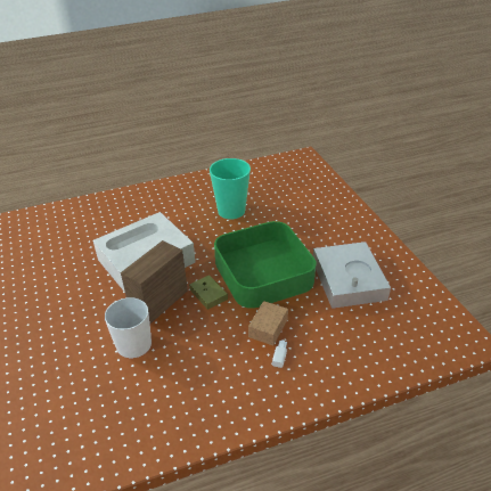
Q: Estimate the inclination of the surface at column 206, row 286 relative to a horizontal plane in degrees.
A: About 1 degree.
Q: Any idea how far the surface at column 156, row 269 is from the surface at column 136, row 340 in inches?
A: About 5 inches.
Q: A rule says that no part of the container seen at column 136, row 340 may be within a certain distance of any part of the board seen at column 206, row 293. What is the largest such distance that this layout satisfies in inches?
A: About 4 inches.
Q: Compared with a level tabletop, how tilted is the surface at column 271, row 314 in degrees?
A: About 0 degrees.
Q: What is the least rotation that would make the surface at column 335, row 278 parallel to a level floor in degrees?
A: About 0 degrees.
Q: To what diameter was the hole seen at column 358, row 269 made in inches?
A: About 2 inches.
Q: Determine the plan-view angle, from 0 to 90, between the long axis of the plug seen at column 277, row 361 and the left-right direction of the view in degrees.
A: About 75 degrees.
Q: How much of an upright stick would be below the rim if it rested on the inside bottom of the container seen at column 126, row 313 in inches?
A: About 3 inches.
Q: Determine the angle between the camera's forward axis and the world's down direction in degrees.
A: About 50 degrees.
